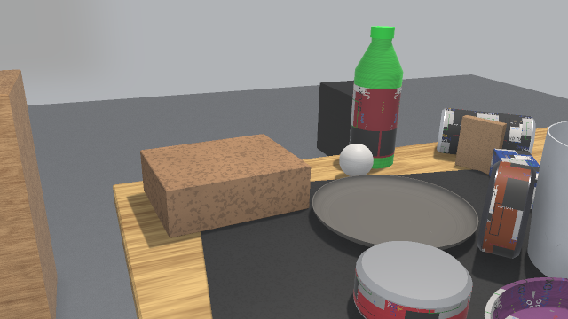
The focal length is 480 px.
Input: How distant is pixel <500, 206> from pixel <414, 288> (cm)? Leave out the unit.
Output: 12.4
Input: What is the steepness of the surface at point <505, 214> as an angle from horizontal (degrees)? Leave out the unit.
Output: 73
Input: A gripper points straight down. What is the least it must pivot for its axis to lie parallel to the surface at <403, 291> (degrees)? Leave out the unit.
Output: 89
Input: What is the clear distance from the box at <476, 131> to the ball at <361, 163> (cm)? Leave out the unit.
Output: 13.4
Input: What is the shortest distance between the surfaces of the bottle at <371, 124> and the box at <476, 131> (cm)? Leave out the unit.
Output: 8.4
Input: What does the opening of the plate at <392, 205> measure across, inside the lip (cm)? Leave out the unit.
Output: 16.6
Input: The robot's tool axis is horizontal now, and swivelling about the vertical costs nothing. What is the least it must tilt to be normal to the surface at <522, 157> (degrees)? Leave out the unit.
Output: 90
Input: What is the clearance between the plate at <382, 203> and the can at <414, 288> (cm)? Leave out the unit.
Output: 1.7
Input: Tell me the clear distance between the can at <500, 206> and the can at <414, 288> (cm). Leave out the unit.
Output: 5.0
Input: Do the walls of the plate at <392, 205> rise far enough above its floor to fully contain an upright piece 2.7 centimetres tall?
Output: no
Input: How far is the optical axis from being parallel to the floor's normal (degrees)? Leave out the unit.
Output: 69
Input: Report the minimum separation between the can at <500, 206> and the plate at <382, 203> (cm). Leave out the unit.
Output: 0.4
